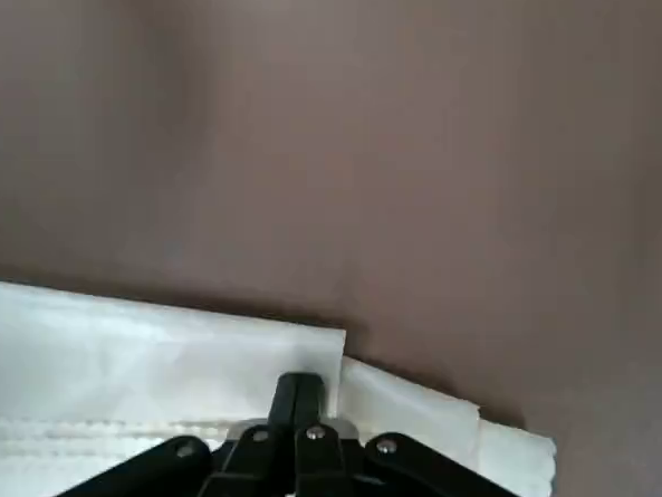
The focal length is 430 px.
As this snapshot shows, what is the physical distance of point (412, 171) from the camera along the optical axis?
0.525 feet

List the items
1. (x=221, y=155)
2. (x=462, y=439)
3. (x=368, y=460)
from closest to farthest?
(x=368, y=460) → (x=462, y=439) → (x=221, y=155)

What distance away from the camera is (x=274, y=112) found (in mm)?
167

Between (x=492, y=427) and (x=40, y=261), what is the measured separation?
0.607ft

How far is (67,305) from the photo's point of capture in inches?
6.13

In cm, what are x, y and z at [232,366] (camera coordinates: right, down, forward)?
(-3.5, 4.2, 15.5)

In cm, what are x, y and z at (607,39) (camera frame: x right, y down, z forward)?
(10.0, -7.6, 15.5)

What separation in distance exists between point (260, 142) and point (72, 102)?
0.08 meters

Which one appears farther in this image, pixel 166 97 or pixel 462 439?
pixel 166 97

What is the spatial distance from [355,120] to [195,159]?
0.212 ft

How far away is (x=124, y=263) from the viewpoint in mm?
171

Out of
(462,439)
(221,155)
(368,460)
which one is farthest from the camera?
(221,155)

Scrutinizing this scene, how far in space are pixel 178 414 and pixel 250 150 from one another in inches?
4.07

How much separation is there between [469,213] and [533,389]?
6.5 cm

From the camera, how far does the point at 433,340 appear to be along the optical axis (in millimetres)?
156

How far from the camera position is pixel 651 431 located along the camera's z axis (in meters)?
0.15

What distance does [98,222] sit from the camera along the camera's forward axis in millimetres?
173

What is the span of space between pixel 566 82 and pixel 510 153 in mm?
33

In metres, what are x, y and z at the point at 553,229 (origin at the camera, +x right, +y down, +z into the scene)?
(0.079, -0.007, 0.153)

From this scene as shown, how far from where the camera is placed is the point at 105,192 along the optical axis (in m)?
0.17

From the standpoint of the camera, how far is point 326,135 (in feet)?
0.54

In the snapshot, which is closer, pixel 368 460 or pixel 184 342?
pixel 368 460
